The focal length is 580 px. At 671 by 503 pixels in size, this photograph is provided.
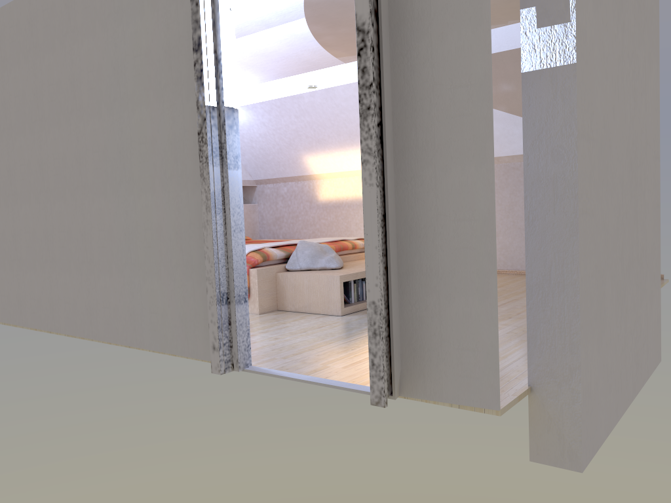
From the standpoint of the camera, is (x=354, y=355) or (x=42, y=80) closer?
(x=354, y=355)

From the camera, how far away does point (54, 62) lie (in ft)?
12.8

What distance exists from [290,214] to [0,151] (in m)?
4.37

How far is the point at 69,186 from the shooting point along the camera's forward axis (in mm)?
3921

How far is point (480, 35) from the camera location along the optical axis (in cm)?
211

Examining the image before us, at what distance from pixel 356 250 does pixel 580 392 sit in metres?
3.60

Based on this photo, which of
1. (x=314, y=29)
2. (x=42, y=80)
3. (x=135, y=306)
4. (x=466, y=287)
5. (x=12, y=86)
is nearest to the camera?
(x=466, y=287)

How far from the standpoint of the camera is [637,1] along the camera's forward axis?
3221 mm

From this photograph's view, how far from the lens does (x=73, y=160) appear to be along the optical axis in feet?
12.7

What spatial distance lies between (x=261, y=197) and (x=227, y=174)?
5920 millimetres

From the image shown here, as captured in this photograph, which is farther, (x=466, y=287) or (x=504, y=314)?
(x=504, y=314)

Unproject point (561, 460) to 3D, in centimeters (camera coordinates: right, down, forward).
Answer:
(94, 87, 241)

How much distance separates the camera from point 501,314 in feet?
13.5

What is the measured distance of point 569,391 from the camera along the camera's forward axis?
2.37 metres

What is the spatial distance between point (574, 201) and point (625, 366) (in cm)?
121

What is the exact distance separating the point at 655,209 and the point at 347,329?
83.7 inches

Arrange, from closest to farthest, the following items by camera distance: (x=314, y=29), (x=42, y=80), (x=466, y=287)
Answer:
(x=466, y=287), (x=42, y=80), (x=314, y=29)

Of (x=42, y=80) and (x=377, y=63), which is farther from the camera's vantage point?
(x=42, y=80)

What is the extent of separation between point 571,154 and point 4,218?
13.7 ft

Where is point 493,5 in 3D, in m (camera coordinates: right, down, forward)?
(1.28, -1.98, 4.68)

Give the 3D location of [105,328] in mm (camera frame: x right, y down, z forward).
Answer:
(-1501, 502, 3788)

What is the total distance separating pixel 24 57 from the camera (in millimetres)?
4149

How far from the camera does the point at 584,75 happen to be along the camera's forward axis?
7.72 ft
